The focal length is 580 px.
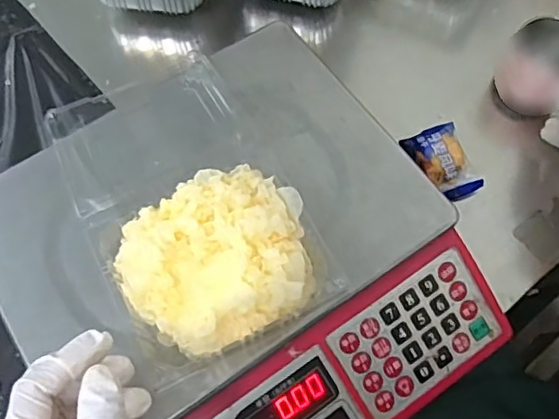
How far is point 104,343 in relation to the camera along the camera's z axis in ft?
0.988

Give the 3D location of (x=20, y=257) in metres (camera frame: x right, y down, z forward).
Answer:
(-0.175, 0.032, 0.391)

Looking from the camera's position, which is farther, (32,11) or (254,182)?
(32,11)

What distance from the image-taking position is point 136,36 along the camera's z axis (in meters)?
0.632

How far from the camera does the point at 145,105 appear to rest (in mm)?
436

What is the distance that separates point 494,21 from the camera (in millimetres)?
613

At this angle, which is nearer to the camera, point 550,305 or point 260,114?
point 260,114

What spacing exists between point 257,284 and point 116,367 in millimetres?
88

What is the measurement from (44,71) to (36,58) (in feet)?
0.067

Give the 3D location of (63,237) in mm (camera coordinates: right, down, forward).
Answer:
(-148, 19, 396)

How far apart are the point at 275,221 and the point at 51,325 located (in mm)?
162

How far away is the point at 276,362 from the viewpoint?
0.388m

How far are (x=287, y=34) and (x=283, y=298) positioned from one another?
239 millimetres

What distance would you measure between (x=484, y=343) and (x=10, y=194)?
36.2cm

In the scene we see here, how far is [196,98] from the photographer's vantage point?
43.1 centimetres

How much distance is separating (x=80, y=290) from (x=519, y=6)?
1.730 ft

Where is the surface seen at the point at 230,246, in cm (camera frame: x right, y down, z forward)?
(-2.9, 2.2, 34.1)

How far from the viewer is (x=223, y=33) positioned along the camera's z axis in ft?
2.122

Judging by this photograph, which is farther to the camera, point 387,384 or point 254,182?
point 387,384

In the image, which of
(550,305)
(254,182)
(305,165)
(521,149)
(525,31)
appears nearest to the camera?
(254,182)

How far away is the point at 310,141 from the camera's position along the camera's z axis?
42.1 centimetres

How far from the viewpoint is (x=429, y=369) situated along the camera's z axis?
420 millimetres

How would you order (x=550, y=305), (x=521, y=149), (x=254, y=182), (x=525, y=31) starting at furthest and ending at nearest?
1. (x=550, y=305)
2. (x=521, y=149)
3. (x=525, y=31)
4. (x=254, y=182)
